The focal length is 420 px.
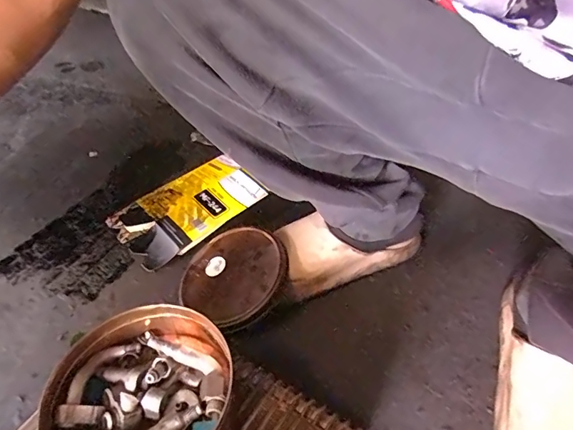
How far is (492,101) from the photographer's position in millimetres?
256

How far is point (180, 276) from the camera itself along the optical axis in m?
0.579

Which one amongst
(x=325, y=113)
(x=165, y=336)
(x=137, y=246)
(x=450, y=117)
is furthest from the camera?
(x=137, y=246)

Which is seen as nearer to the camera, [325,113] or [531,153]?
[531,153]

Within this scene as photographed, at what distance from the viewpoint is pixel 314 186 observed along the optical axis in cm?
43.5

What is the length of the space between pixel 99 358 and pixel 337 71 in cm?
32.0

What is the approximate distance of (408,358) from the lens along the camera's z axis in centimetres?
49.6

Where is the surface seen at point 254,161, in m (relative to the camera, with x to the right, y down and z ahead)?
(-0.031, -0.052, 0.404)

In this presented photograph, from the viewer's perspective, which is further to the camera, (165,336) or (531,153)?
(165,336)

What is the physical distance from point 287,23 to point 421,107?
0.373 ft

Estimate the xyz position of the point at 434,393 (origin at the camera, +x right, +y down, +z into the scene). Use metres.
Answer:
(0.164, 0.197, 0.462)

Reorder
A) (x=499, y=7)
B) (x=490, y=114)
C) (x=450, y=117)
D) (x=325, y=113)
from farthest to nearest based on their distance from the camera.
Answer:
(x=325, y=113) > (x=450, y=117) > (x=490, y=114) > (x=499, y=7)

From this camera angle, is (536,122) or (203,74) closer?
(536,122)

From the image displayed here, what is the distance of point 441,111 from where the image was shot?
300 mm

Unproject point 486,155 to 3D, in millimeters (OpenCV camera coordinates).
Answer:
(155, -46, 323)

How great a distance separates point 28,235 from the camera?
2.163 ft

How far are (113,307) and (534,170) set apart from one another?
1.678 feet

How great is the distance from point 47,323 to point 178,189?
0.906 feet

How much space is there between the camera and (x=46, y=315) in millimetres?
547

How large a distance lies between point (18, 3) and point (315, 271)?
39.5 centimetres

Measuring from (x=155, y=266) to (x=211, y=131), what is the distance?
0.987ft

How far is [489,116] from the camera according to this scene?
0.890 ft

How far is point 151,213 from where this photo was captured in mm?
672
